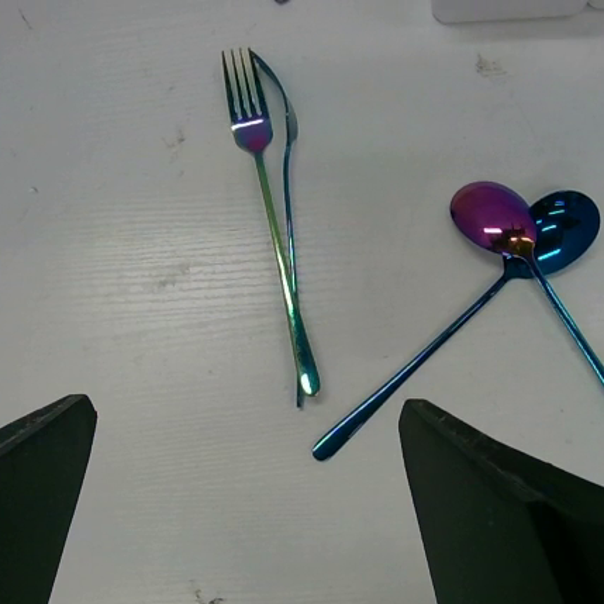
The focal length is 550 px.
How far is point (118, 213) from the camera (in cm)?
33.5
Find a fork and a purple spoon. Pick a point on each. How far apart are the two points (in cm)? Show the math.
Fork: at (251, 126), depth ≈ 33.0 cm
Purple spoon: at (489, 211), depth ≈ 30.8 cm
Gap in the image plane ≈ 14.6 cm
Depth gap = 33.0 - 30.8 = 2.2 cm
Total distance = sqrt(gap in the image plane^2 + depth gap^2) = sqrt(14.6^2 + 2.2^2) = 14.8 cm
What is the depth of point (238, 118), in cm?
33.1
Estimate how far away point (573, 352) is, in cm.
31.3
